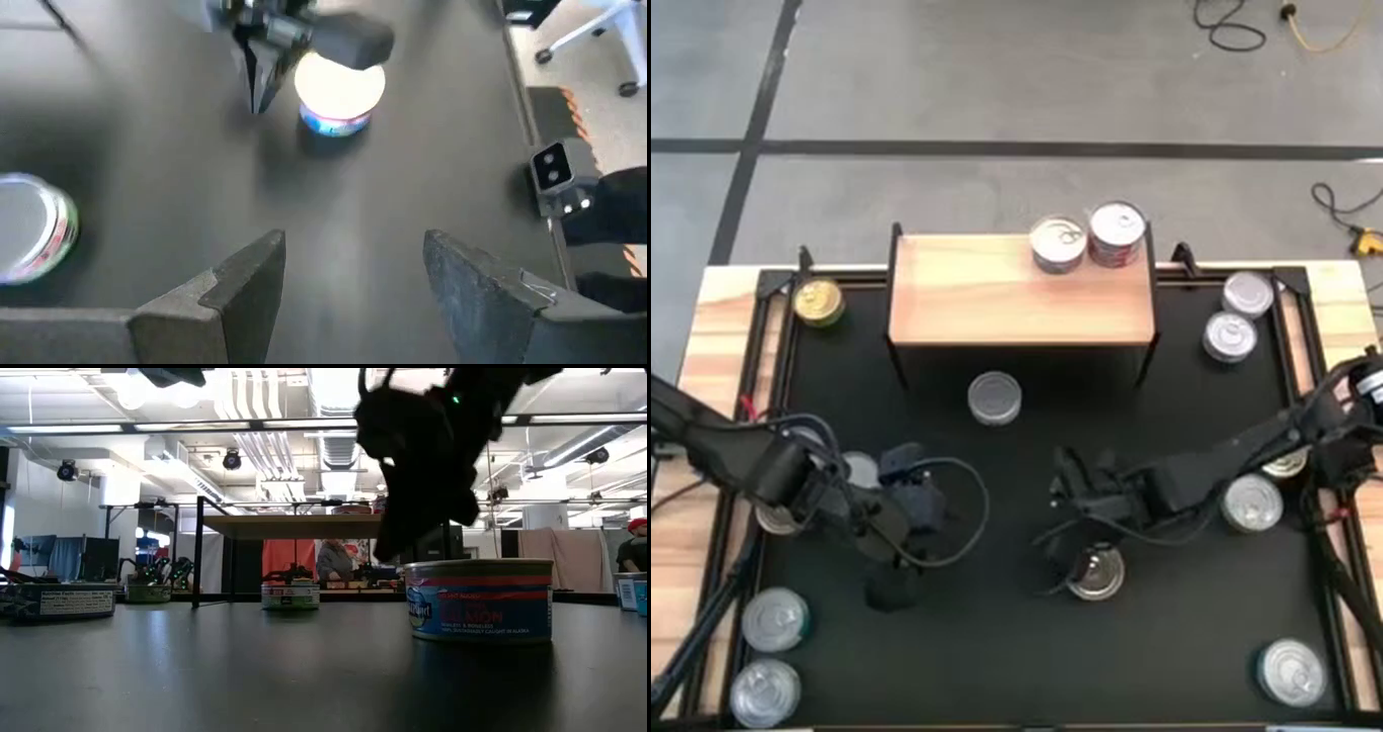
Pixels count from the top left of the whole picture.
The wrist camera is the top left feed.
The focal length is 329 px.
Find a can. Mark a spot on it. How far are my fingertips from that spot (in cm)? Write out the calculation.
Where the fingertips would meet: pixel (356, 242), depth ~ 11.0 cm
Can: pixel (29, 227), depth ~ 26.0 cm
Forward = object depth - fingertip depth = 26.0 - 11.0 = 15.0 cm
Right of the fingertips ~ -24.8 cm
Down from the fingertips ~ 1.5 cm
Total distance = sqrt(forward**2 + right**2 + down**2) = sqrt(15.0**2 + (-24.8)**2 + 1.5**2) = 29.0 cm
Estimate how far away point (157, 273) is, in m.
0.284
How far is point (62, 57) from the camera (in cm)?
35.8
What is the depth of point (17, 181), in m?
0.270
